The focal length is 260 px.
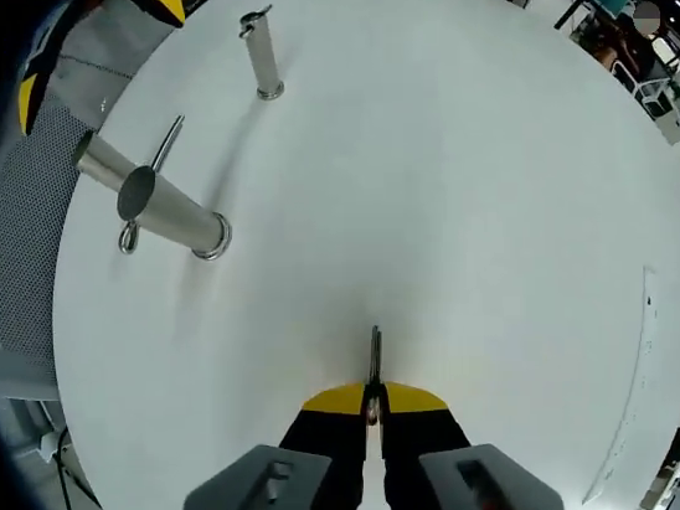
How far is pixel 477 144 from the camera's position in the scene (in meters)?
0.143

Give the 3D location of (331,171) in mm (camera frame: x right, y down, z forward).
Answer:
(-5, -44, 136)

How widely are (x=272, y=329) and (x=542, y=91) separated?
30.6 cm

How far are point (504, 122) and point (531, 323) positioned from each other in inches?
5.63

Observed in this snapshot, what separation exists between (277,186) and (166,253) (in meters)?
0.074

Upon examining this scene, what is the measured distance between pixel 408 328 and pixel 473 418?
0.230ft

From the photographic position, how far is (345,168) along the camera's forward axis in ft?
0.448

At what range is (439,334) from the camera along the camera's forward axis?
12.2 cm

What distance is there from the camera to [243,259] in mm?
127

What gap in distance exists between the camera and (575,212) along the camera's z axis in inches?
5.41

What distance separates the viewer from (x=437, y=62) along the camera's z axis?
0.157m

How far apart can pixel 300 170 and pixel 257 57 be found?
0.074 m

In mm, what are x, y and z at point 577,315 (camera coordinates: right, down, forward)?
(165, 41, 124)

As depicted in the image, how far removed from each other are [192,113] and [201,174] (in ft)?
0.187

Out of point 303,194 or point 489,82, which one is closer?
point 303,194

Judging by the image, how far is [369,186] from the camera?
0.135 metres

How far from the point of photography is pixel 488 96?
15.2 cm

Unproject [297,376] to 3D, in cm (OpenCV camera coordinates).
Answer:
(-2.2, 5.9, 11.7)

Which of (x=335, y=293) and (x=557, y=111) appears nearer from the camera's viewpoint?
(x=335, y=293)

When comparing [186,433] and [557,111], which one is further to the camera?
[557,111]

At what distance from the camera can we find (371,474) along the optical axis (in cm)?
10.7
